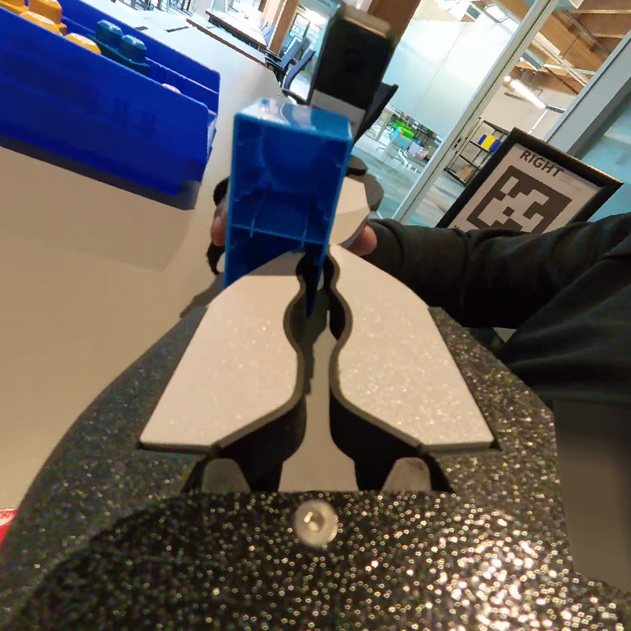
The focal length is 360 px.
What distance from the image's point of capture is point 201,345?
8.5 centimetres

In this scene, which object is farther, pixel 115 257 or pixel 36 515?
pixel 115 257

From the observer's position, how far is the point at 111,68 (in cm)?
27.8

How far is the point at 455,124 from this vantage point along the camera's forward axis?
2703 millimetres

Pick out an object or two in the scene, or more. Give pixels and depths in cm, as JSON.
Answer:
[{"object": "blue bin", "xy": [55, 104], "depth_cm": 29.4}, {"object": "blue two-stud mega block", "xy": [285, 197], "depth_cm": 11.6}, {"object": "dark sleeve", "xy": [562, 293], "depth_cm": 37.6}, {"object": "grey table", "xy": [9, 293], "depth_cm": 20.6}]

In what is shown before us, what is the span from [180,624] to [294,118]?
11.4 cm

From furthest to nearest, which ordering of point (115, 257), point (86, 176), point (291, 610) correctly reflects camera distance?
1. point (86, 176)
2. point (115, 257)
3. point (291, 610)

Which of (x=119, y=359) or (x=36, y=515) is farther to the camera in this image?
(x=119, y=359)

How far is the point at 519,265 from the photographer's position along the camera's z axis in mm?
418

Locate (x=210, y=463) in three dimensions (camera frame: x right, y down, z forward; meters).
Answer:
(-0.018, 0.025, 0.065)

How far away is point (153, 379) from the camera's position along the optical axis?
7.7cm

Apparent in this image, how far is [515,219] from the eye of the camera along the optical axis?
0.775 meters

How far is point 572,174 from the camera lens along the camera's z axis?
2.314ft

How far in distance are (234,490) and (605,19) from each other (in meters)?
5.296

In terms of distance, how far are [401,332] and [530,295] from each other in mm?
400

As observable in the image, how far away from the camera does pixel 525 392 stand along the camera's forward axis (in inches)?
2.99

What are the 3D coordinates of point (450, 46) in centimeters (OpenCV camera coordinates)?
(130.8, -260.3, 319.0)

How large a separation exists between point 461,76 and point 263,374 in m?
3.852
